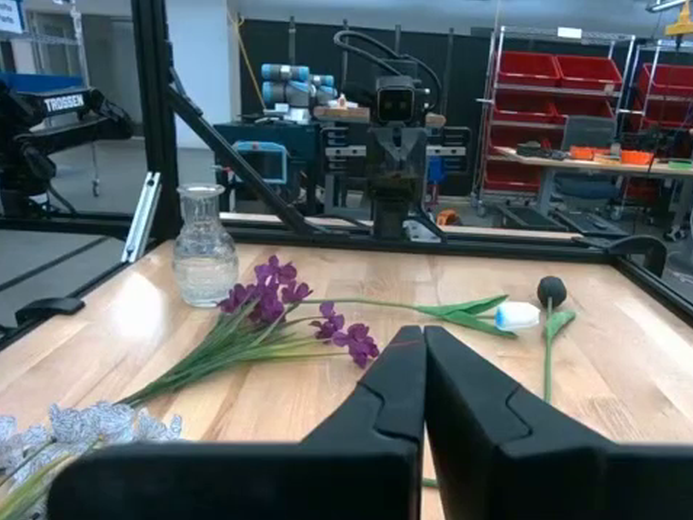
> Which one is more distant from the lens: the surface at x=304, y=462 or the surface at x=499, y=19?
the surface at x=499, y=19
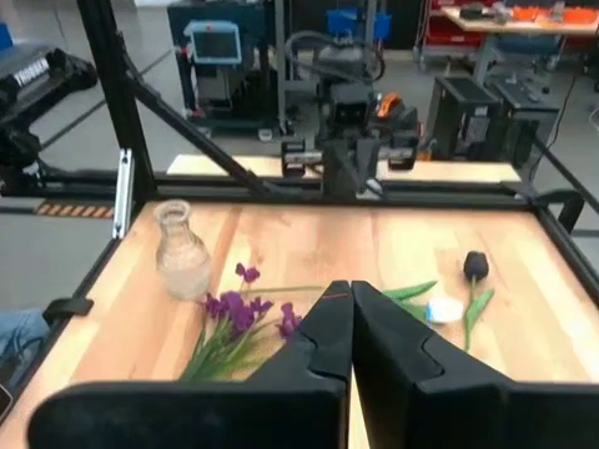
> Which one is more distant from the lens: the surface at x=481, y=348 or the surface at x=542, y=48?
the surface at x=542, y=48
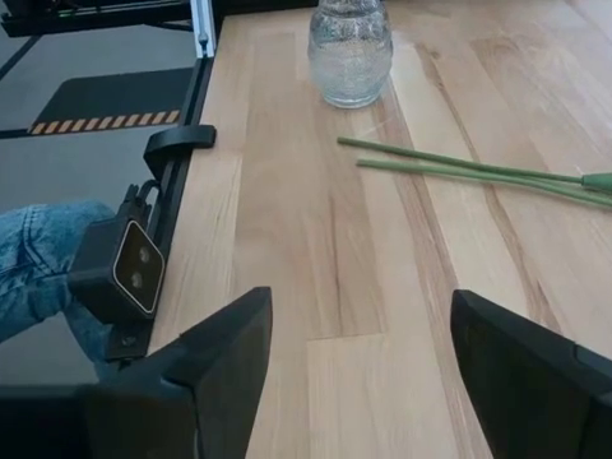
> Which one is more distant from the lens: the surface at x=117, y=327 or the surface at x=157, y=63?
the surface at x=157, y=63
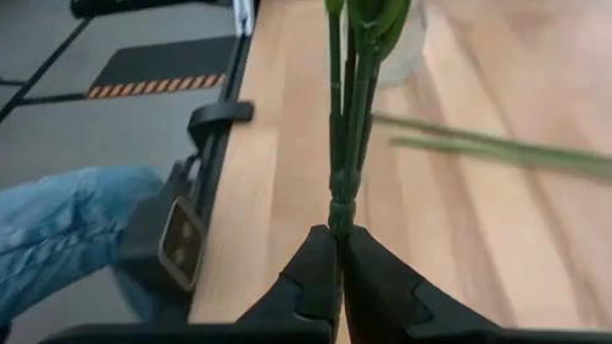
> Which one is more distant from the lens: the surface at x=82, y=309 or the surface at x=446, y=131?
the surface at x=82, y=309
